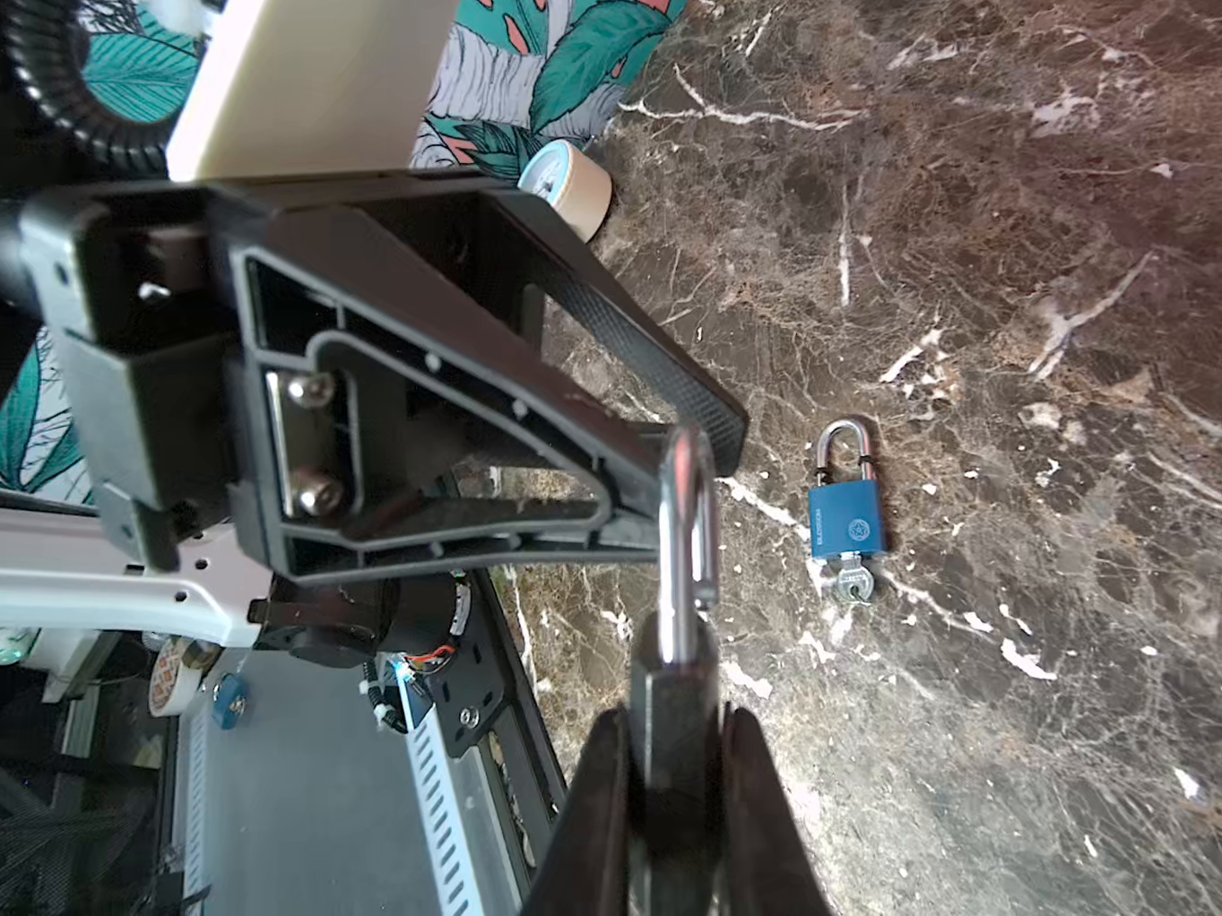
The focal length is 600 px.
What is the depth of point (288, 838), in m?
0.536
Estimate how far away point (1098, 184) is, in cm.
29.8
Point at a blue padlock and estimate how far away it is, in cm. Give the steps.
Position in the image: (845, 503)
Edges: (832, 422), (850, 558)
Size in pixels = √((850 - 832)² + (558 - 422)²) = 137 px
Actual size ≈ 7.4 cm
Distance = focal length × actual size / size in pixels = 600 × 7.4 / 137 = 32.4 cm
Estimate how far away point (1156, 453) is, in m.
0.250
